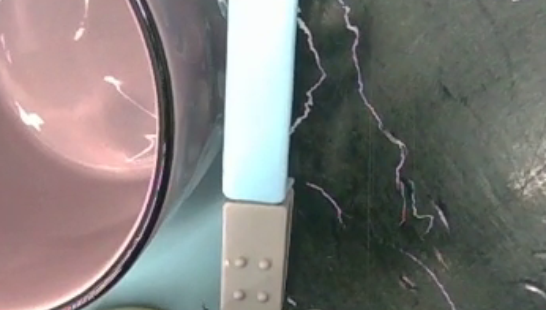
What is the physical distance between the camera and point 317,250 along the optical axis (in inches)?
8.15

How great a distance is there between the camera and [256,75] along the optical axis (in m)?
0.108

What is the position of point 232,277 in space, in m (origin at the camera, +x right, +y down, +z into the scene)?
(-0.007, 0.021, 0.116)

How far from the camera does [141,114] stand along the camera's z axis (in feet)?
0.595

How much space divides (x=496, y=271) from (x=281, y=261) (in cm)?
10.5

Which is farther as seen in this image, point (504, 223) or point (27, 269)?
point (504, 223)

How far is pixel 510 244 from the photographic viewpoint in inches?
7.69

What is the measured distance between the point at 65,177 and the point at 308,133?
0.227 feet

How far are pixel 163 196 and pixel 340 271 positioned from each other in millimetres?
97

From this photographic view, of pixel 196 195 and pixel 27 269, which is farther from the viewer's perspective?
pixel 196 195

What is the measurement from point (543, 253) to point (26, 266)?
0.459ft

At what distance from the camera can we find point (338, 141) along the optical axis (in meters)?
0.199

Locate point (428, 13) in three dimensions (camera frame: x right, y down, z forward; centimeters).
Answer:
(4.1, -3.7, 18.7)

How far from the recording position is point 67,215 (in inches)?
6.21

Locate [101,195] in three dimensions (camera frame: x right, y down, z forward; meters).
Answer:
(-0.042, 0.010, 0.167)

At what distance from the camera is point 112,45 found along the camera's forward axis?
181 mm

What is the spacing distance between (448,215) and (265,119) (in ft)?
0.342

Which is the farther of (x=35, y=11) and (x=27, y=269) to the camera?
(x=35, y=11)

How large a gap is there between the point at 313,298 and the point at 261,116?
11.4 cm

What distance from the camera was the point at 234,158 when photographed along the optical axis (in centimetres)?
11.1

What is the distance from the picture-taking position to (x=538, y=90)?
0.608ft
